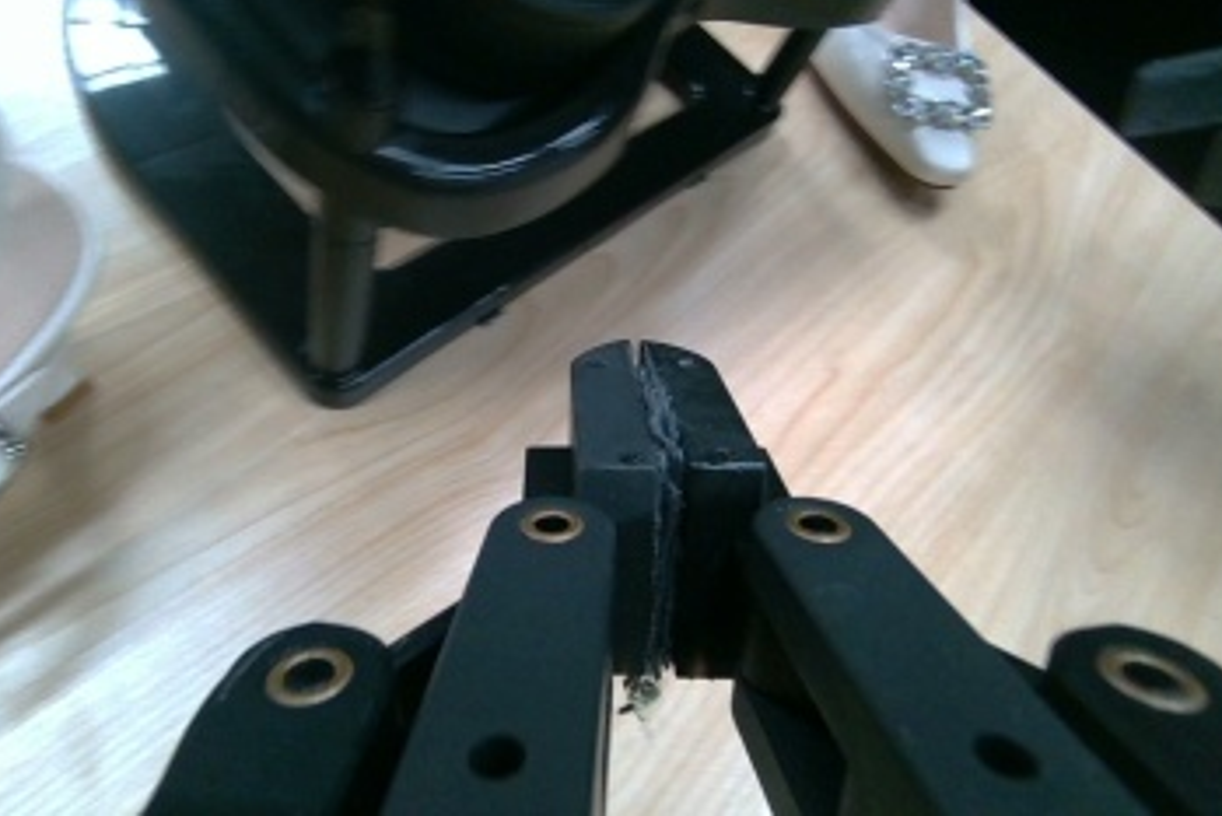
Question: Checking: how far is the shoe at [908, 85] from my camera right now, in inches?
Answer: Around 14.1 inches.

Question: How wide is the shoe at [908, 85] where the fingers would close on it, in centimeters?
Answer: I'd say 5.2 centimeters.

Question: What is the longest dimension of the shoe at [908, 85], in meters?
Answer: Around 0.081 meters, longest side.

